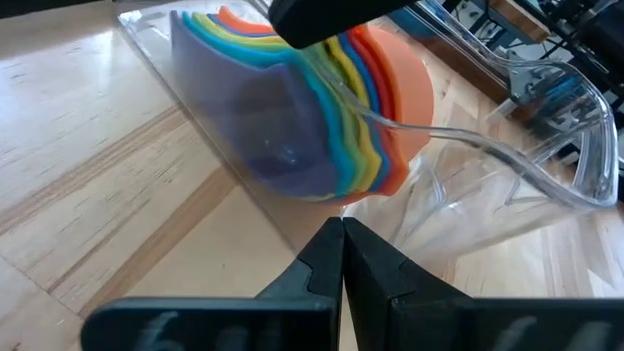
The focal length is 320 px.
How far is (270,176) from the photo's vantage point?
0.562 ft

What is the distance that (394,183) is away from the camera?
5.92 inches

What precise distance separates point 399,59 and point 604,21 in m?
0.38

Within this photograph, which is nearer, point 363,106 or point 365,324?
point 365,324

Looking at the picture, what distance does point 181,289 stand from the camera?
12.5cm

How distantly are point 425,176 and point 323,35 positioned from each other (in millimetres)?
167

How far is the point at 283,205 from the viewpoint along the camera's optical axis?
0.17m

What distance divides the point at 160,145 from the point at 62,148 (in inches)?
1.51

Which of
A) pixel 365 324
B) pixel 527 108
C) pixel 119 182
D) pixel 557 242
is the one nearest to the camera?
pixel 365 324

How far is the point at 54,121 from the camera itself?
0.14m

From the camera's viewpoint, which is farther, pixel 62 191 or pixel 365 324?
pixel 62 191

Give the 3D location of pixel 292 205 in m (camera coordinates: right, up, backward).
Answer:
(-0.010, -0.016, -0.174)

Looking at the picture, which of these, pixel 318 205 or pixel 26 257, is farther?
pixel 318 205

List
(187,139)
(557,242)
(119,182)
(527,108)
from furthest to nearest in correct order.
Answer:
(527,108)
(557,242)
(187,139)
(119,182)

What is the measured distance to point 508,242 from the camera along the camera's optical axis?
0.25m

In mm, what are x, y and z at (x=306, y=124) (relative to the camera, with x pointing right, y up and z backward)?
(-2, 23, -146)

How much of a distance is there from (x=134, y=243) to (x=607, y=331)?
138mm

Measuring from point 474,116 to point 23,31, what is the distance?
0.38 m

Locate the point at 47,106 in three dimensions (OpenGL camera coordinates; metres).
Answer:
(-0.118, 0.031, -0.144)

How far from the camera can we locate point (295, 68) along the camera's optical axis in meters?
0.14

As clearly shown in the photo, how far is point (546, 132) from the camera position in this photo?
15.89 inches

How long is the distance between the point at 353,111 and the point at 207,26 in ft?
0.29

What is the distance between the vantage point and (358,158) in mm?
143
